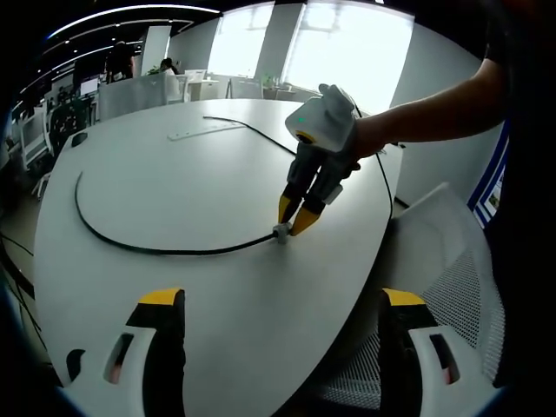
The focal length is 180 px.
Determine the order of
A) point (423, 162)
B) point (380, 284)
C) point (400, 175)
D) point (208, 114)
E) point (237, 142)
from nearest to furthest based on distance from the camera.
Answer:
point (380, 284), point (237, 142), point (208, 114), point (423, 162), point (400, 175)

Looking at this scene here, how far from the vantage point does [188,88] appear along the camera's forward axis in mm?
2579

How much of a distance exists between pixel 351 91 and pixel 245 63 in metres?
2.375

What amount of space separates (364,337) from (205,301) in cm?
21.0

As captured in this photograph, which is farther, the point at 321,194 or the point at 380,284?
the point at 380,284

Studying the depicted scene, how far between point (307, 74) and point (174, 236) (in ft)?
10.123

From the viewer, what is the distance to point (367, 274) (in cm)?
25.1

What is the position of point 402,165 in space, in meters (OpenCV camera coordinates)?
(1.553, -0.574, 1.926)

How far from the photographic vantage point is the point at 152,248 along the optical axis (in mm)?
198

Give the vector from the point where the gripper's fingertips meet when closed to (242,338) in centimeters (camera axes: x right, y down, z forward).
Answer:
(-4.3, 7.2, 3.6)

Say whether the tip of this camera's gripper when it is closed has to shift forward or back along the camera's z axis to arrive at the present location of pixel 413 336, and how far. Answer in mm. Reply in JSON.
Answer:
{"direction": "back", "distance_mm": 67}

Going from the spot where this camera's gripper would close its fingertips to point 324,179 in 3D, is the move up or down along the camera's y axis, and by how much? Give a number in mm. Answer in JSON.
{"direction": "up", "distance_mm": 99}

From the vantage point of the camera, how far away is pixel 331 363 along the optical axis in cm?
16.2

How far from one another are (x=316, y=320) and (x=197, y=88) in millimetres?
3911

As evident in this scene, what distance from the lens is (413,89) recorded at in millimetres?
1397

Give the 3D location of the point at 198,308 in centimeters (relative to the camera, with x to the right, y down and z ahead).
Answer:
(-8.9, 10.6, 16.3)

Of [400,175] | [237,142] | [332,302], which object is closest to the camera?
[332,302]

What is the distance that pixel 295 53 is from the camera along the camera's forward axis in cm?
223.3

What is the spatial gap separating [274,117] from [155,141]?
0.619m

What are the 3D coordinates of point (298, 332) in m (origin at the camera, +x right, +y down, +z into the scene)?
(0.019, 0.134, 0.170)

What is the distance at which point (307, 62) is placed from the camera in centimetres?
219.7

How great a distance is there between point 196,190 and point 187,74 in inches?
141.00

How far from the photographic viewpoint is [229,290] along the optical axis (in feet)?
0.624

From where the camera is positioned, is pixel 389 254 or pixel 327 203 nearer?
pixel 327 203

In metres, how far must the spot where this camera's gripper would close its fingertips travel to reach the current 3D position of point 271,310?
0.088

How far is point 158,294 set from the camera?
0.081 m

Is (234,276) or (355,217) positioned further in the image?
(355,217)
